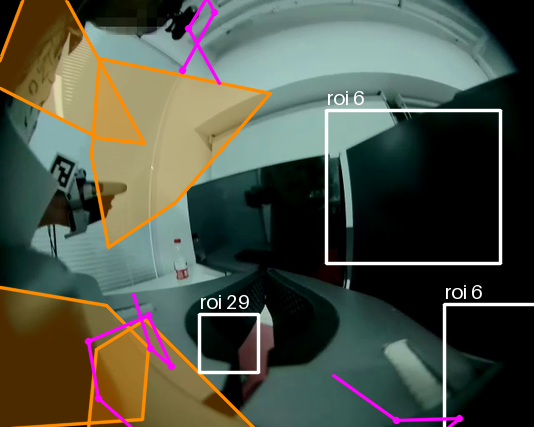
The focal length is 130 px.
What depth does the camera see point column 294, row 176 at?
Roughly 0.327 m.
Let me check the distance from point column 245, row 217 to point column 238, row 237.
Roughly 0.076 m.
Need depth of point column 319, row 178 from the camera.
Roughly 0.300 m.
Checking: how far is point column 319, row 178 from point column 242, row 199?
Roughly 0.239 m.
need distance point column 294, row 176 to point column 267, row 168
Roughly 0.083 m.
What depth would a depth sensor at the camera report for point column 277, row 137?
Roughly 0.691 m.
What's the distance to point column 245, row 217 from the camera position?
Roughly 0.399 m.
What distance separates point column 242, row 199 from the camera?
Roughly 0.398 m.
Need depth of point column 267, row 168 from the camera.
Roughly 0.357 m.
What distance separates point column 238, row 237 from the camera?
Roughly 0.418 m.
